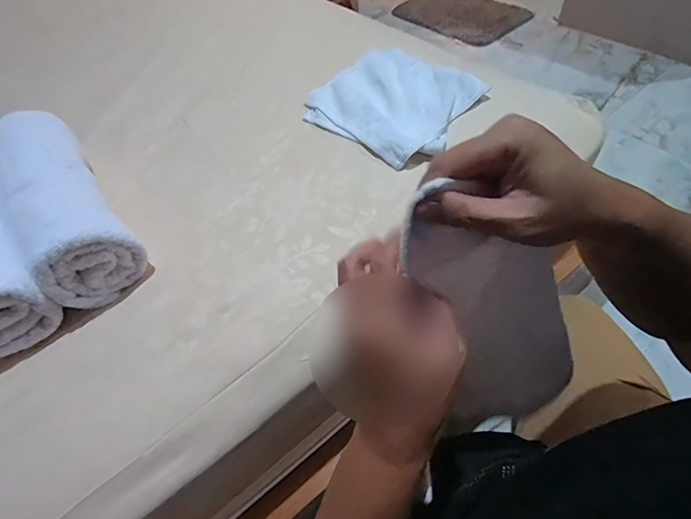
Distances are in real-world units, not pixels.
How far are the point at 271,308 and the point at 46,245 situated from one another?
0.768 feet

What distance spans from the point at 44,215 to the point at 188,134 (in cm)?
29.7

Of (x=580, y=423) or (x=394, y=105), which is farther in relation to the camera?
(x=394, y=105)

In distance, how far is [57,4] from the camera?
1181mm

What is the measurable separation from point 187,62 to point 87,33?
1.819 feet

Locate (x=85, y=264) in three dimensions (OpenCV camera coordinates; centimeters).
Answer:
(-28.5, 0.6, 43.5)

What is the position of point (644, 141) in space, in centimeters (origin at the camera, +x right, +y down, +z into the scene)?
(91.4, -36.0, 118.1)

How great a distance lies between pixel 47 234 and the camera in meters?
0.410

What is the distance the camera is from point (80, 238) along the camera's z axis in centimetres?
41.4

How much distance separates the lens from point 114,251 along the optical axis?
451 mm

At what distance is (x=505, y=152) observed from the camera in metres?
0.211

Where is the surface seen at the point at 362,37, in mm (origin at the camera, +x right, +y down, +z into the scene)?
(41, -533, 933)

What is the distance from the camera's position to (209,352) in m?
0.443

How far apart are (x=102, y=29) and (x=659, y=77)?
1.836 m

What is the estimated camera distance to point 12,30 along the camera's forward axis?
3.674 ft

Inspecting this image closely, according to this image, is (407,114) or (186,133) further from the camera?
(186,133)

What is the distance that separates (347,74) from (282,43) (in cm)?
43.5

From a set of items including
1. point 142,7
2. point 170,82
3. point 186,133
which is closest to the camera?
point 186,133

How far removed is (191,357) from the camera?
44.3cm

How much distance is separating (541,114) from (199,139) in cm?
56.8

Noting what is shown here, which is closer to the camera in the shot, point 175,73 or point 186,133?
point 186,133

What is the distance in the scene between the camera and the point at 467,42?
1.635 meters

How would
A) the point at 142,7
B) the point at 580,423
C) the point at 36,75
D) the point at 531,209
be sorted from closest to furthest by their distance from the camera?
the point at 531,209
the point at 580,423
the point at 36,75
the point at 142,7
